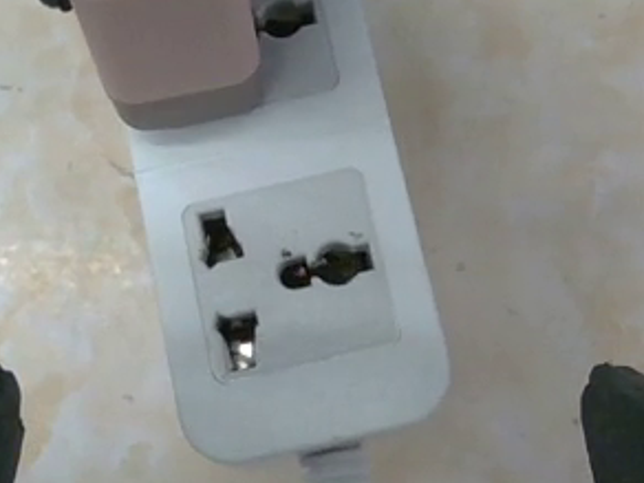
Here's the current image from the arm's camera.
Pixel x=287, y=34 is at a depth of 17.4 cm.
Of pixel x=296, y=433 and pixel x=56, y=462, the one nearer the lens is pixel x=296, y=433.
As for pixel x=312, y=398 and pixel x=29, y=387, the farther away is pixel x=29, y=387.
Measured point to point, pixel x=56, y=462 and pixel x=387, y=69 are 13.7 cm apart.
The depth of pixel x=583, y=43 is 26.5 cm.
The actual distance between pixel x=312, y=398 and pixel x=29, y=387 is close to 11.9 cm.
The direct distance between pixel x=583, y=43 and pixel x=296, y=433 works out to 15.8 cm.
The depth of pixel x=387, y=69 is 26.4 cm.
